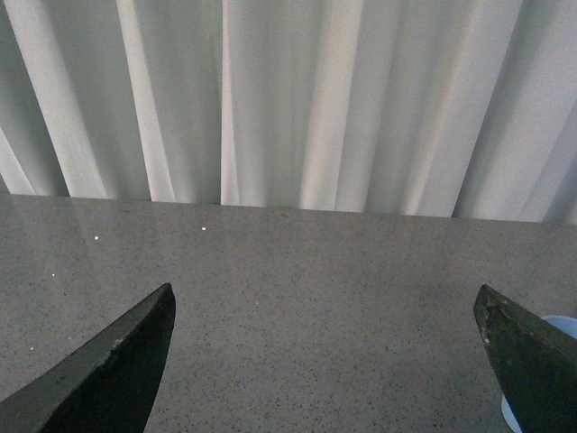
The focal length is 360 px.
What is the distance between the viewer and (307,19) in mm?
515

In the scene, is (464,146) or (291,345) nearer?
(291,345)

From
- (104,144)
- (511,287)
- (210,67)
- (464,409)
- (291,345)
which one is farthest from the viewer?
(104,144)

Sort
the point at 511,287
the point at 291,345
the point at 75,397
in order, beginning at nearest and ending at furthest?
the point at 75,397
the point at 291,345
the point at 511,287

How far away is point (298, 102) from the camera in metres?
0.591

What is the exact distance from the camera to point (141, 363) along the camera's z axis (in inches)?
3.16

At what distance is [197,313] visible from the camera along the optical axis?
44.5 centimetres

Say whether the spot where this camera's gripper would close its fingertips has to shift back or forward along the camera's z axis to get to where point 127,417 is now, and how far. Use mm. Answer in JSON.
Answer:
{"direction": "back", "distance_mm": 25}

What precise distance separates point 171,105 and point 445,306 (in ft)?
1.646

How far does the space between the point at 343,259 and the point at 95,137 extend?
470 mm

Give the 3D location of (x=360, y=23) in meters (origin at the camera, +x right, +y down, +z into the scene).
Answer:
(0.098, -0.268, 0.485)

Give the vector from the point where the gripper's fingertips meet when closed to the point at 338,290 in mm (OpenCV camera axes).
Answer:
(59, 71, 387)

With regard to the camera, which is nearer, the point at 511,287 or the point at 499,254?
the point at 511,287

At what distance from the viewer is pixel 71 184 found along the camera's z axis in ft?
2.220

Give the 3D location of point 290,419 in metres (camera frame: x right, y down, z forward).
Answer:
(0.002, 0.184, 0.332)

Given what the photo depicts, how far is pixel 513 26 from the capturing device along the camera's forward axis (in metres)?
0.481

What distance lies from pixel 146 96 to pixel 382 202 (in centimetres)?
44.8

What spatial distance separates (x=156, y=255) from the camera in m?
0.545

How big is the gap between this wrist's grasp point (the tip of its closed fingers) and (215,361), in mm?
324

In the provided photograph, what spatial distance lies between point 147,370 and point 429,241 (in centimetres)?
58.0

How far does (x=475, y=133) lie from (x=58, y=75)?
0.656 meters

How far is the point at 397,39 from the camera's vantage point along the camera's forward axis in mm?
516

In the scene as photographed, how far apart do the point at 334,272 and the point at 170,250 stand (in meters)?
0.252

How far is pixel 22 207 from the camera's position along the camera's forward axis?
66.9cm

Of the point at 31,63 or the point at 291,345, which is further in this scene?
the point at 31,63

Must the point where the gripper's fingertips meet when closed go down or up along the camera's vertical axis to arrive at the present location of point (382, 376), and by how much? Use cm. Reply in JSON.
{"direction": "down", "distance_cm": 14.0}

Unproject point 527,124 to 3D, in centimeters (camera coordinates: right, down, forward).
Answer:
(37.4, -15.3, 55.6)
